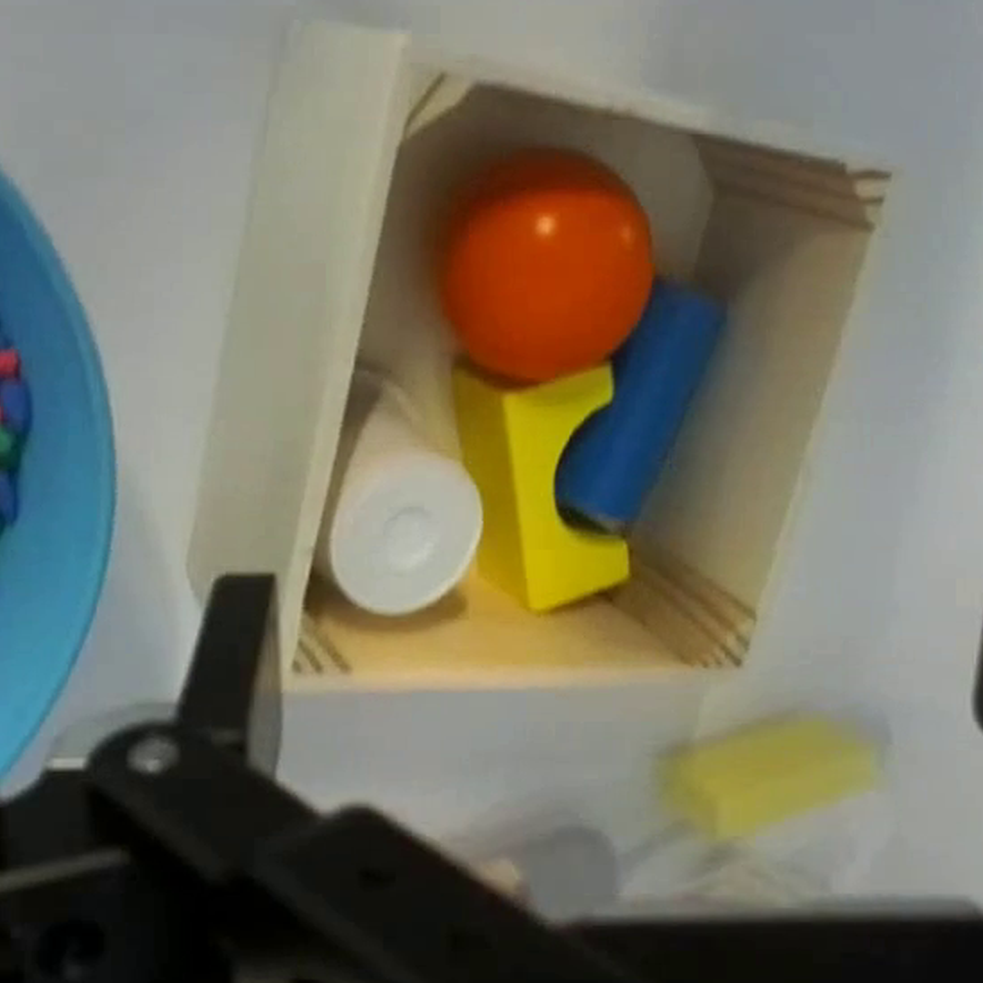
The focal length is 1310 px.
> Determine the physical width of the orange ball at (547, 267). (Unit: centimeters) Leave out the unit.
4.8
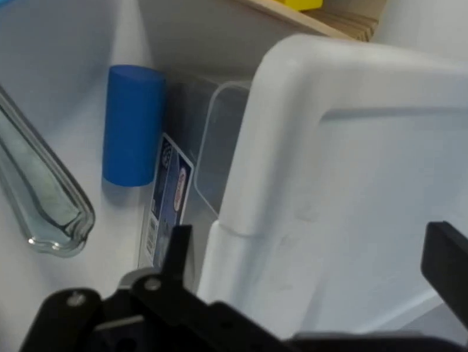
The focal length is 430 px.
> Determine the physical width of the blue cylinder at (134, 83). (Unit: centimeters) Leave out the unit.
3.0
